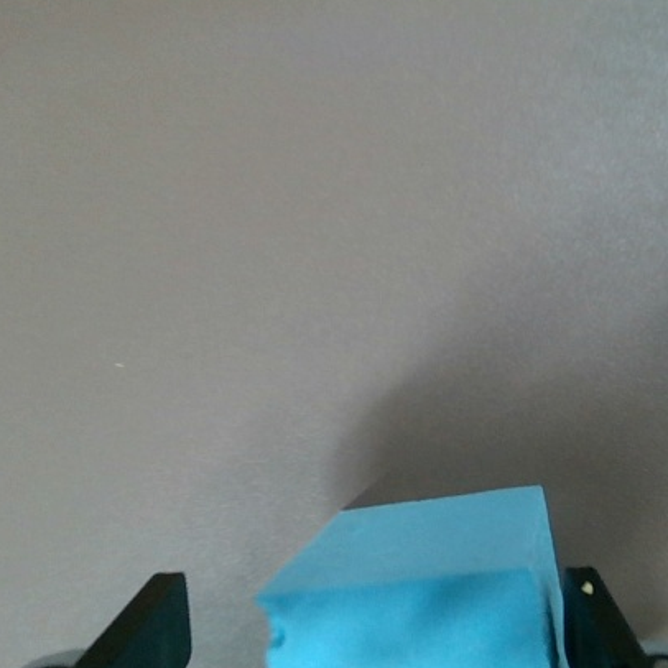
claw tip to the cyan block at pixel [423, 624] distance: 1.5 inches
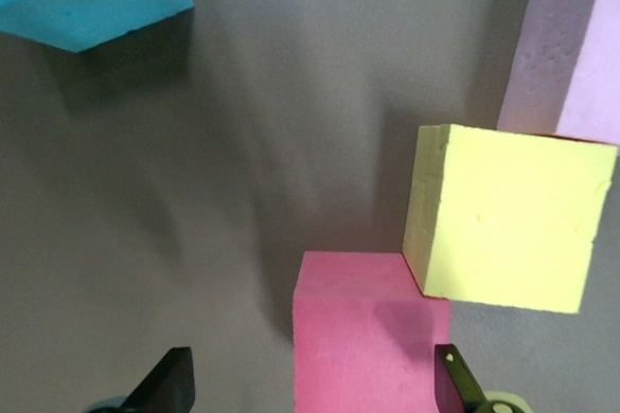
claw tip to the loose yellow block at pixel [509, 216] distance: 3.6 inches
